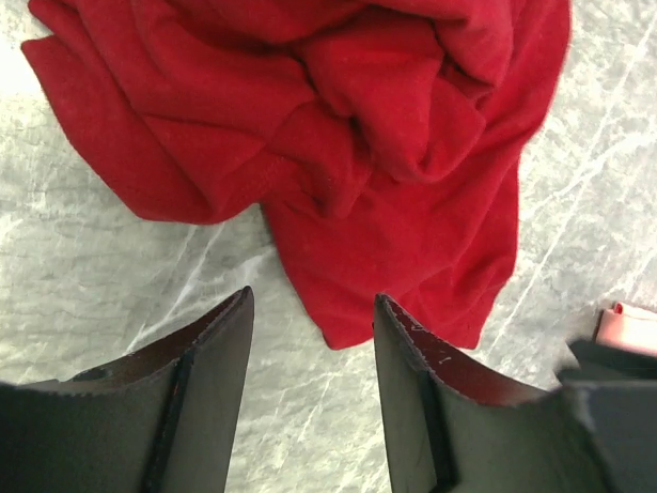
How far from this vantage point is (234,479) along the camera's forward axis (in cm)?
26.0

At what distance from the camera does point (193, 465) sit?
8.7cm

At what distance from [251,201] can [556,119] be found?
0.983 feet

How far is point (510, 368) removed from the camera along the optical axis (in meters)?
0.414

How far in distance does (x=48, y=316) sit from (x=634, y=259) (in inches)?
24.18

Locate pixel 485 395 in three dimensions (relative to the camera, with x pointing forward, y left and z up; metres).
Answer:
(0.065, -0.025, -0.023)

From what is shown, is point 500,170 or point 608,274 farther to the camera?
point 608,274

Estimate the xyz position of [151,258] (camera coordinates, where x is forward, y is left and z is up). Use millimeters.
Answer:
(202, 86, -6)

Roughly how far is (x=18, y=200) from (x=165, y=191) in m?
0.058

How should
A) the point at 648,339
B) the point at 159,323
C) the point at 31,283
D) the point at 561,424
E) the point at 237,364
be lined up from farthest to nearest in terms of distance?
the point at 648,339
the point at 159,323
the point at 31,283
the point at 237,364
the point at 561,424

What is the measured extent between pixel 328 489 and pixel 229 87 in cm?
28.9

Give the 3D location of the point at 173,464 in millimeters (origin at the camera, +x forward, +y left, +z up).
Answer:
(75, 28, -40)

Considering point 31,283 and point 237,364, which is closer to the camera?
point 237,364

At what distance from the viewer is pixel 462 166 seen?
0.258m

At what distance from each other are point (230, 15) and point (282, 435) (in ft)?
0.792

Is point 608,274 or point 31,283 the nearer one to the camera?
point 31,283

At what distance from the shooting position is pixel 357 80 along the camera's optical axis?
0.165 m

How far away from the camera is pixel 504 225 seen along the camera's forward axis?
0.308 meters

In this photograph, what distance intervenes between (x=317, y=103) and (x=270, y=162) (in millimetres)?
33

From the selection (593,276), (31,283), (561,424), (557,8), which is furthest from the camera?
(593,276)

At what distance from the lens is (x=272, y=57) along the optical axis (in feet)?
0.562

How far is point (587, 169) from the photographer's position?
0.407 m

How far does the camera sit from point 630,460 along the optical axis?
0.097 ft
